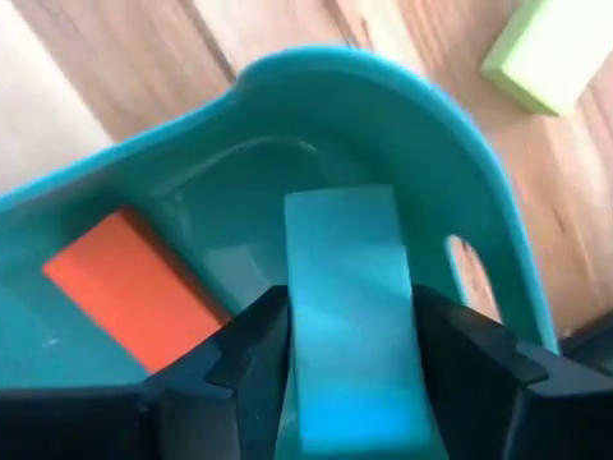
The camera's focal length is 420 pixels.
Prompt: In the left-right direction, how far is the green block from the fingers?
1. 2.5 in to the right
2. 2.5 in to the left
Response: 1. 2.5 in to the right

Prompt: wrist view, how much up or down to line the jaws with the green block?
1. 2.7 in down
2. 2.7 in up
Response: 2. 2.7 in up

Prompt: How far should I advance the hand so its fingertips are level with the green block?
1. 2.7 in
2. 1.7 in
Response: 2. 1.7 in

